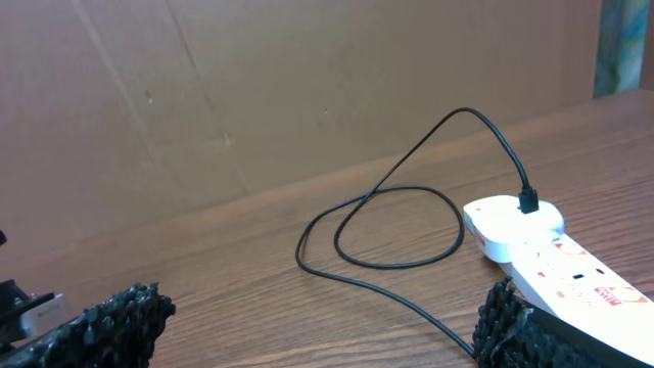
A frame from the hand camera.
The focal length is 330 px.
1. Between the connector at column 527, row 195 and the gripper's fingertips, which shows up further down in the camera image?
the gripper's fingertips
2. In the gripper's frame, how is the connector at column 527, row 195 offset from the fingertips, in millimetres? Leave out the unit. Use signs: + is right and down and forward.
179, 61, 190
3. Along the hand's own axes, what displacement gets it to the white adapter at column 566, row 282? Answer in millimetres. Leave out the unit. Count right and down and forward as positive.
187, 105, 129
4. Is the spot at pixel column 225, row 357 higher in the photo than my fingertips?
no
